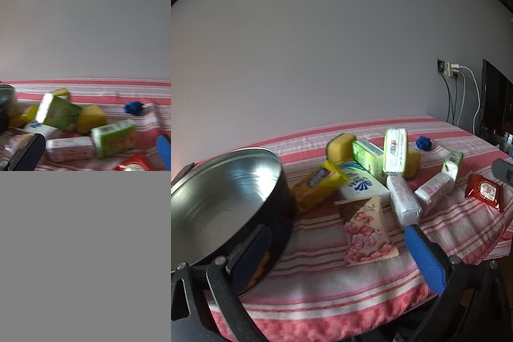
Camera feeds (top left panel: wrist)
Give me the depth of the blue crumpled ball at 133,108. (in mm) 304 mm.
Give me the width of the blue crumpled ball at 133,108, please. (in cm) 3.4 cm.
